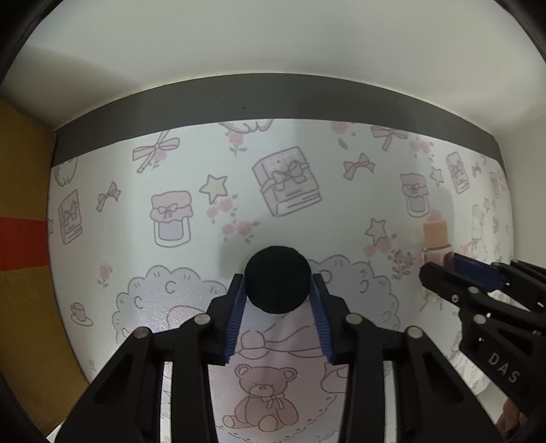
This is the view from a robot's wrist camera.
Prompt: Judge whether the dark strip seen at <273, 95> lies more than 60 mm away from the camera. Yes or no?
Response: yes

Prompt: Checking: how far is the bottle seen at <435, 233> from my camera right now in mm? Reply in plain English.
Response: The depth is 119 mm.

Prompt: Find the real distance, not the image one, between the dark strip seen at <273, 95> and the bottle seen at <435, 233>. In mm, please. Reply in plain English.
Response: Roughly 157 mm in a straight line.

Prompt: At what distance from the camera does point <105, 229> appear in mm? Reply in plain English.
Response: It's 117 mm away.

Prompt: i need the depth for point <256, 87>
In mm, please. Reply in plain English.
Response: Around 136 mm.

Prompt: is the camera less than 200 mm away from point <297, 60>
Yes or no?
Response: yes

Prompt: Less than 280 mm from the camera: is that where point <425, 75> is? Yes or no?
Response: yes

